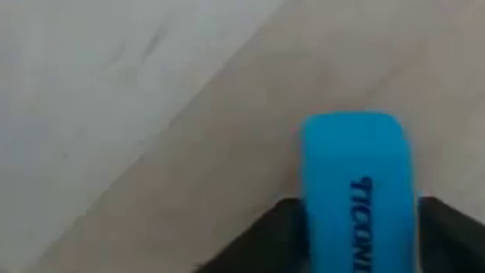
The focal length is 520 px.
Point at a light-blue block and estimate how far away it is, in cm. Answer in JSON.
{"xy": [354, 262], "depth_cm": 9.0}
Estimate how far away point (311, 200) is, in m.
0.088
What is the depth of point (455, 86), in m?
0.091
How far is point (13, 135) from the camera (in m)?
0.085
